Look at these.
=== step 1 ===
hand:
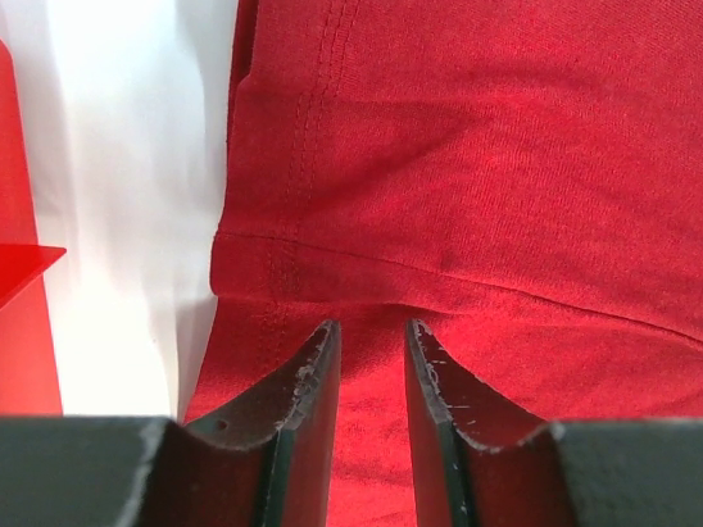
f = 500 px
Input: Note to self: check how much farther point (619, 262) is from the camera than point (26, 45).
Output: 1.4 in.
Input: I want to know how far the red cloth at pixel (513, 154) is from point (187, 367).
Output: 5.2 in.
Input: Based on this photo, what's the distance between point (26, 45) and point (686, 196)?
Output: 8.1 in.
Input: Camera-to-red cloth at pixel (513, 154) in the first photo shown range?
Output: 6.0 in.
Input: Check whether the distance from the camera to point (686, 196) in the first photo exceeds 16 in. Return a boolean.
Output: False
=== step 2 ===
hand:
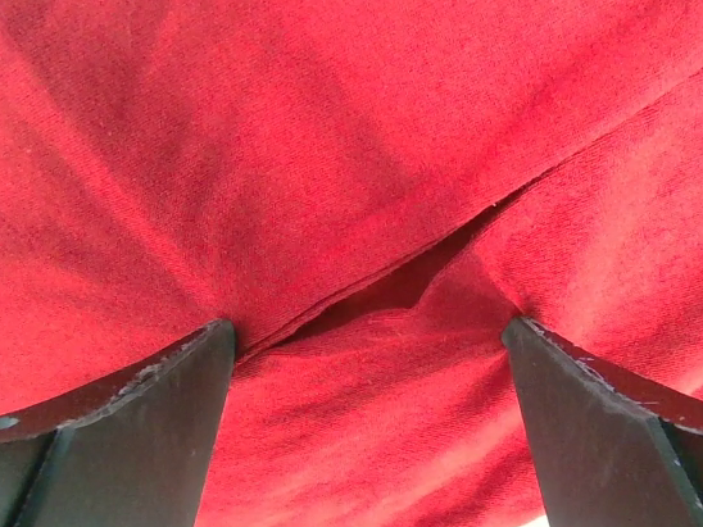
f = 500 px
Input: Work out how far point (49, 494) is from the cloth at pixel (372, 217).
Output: 3.4 in.
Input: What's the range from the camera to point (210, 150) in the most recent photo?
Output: 4.8 in.
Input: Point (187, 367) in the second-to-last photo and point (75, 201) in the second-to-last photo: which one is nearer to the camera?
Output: Point (75, 201) in the second-to-last photo.
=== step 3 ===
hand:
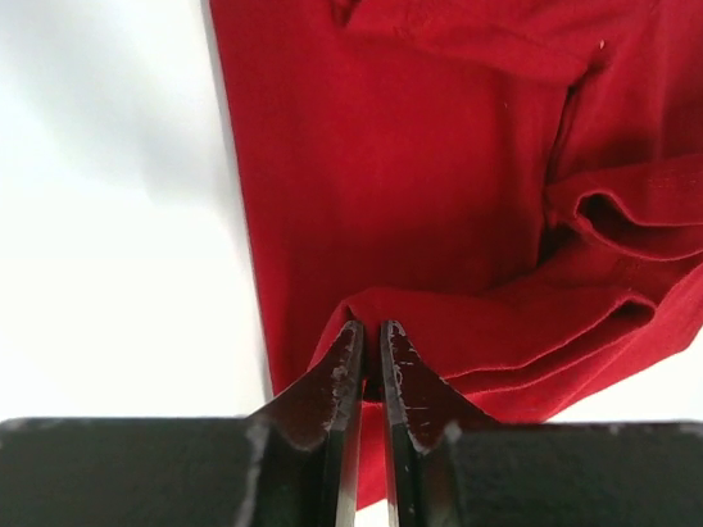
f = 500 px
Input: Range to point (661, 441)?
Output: 1.2 in.
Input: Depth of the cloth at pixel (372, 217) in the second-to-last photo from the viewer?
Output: 5.0 in.
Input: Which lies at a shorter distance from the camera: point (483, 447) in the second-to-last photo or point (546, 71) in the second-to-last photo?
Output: Point (546, 71) in the second-to-last photo.
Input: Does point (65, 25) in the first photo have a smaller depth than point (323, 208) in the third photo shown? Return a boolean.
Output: True
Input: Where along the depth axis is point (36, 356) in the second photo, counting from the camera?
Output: 5.9 in.
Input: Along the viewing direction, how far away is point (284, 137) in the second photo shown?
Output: 4.7 in.
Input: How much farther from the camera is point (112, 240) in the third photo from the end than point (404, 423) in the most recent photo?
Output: 3.3 in.
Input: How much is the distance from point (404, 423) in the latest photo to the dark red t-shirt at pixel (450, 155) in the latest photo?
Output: 5.1 in.
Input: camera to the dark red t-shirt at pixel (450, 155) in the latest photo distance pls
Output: 7.2 in.
